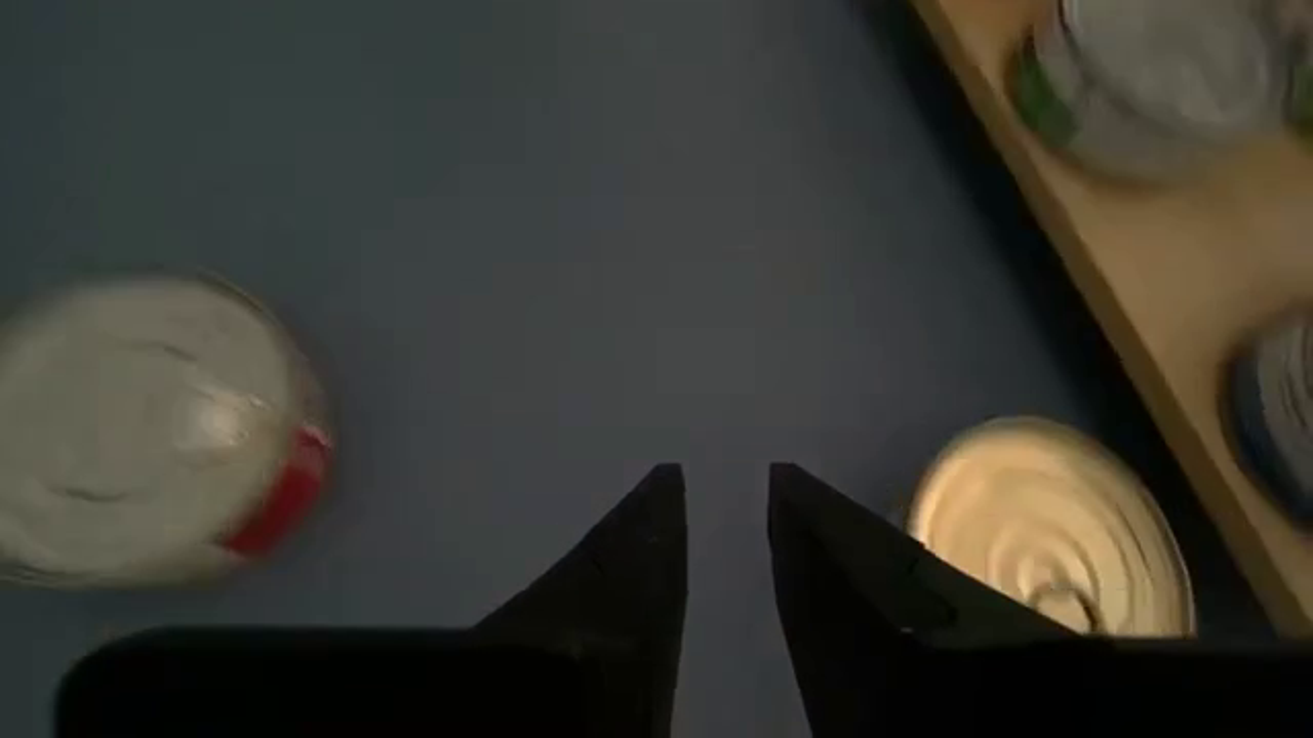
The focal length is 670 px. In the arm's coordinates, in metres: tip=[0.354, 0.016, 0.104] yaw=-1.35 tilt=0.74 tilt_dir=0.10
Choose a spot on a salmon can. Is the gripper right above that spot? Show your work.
Salmon can: at (167, 439)
Going straight down, the gripper lands at: (656, 558)
Offset right in the picture ≈ -0.131 m
Offset up in the picture ≈ 0.023 m
Picture right, in the arm's axes = (cos(yaw), sin(yaw)) = (cos(-1.35), sin(-1.35)) = (0.219, -0.976)
Picture up, in the arm's axes = (-sin(yaw), cos(yaw)) = (0.976, 0.219)
Move = offset right × picture right + offset up × picture up = -0.131 × (0.219, -0.976) + 0.023 × (0.976, 0.219) = (-0.006, 0.133) m
New position = tip + move = (0.354, 0.016) + (-0.006, 0.133) = (0.348, 0.149) m
Distance to move = √((-0.006)² + 0.133²) = 0.133 m
Lined up (within 0.02 m)? 0.133 ≥ 0.02, so no
